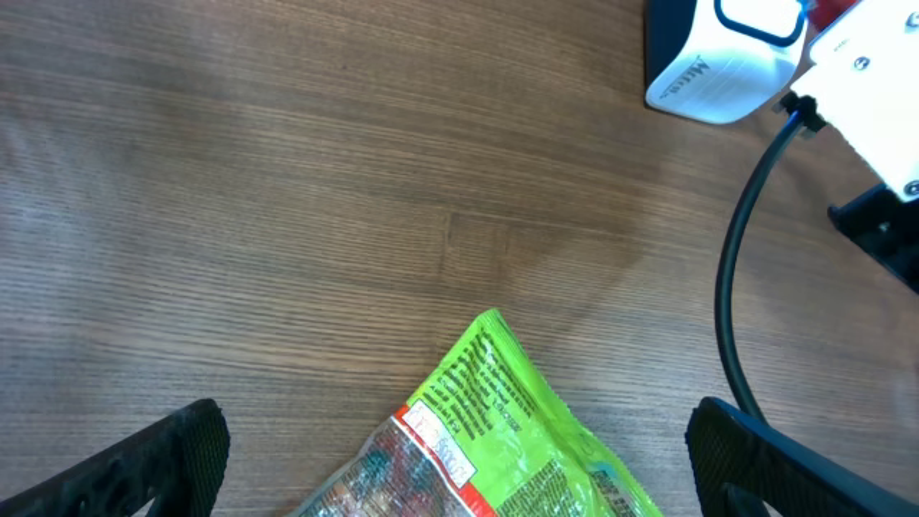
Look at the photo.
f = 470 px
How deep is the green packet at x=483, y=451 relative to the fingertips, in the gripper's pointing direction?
Approx. 9.2 centimetres.
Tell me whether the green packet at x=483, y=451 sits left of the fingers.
No.
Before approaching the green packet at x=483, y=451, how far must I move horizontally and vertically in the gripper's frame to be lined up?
1.1 centimetres to the right, then 11.1 centimetres down.
